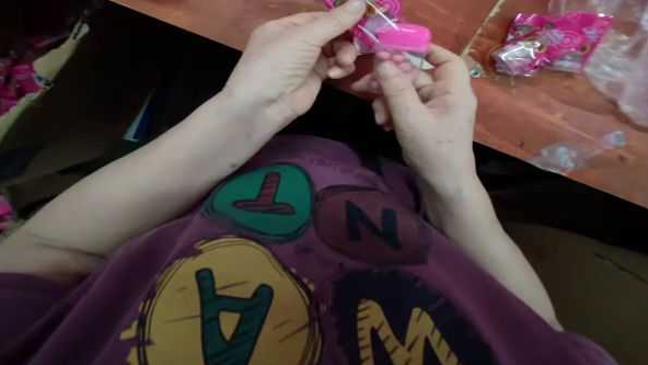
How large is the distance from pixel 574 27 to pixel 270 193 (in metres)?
0.317

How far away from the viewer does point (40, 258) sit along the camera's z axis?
24.0cm

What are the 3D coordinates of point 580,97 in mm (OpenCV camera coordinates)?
(266, -114, 342)

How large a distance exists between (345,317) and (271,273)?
0.150ft

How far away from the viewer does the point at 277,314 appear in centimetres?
19.4

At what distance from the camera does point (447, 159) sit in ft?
0.813

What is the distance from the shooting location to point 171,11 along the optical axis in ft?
0.883

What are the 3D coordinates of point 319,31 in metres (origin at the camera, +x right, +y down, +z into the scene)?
(-0.003, -0.134, 0.209)

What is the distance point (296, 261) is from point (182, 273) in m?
0.068

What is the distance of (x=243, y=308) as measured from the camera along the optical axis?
0.190 meters

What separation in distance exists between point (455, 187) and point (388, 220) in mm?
66

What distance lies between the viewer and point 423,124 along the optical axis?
237 mm

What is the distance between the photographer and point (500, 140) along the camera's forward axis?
14.09 inches

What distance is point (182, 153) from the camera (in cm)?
23.9

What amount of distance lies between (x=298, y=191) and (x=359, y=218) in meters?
0.058

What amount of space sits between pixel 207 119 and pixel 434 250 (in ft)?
0.672

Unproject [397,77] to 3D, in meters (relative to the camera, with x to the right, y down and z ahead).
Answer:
(0.054, -0.099, 0.236)

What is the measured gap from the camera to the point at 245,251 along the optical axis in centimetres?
20.8
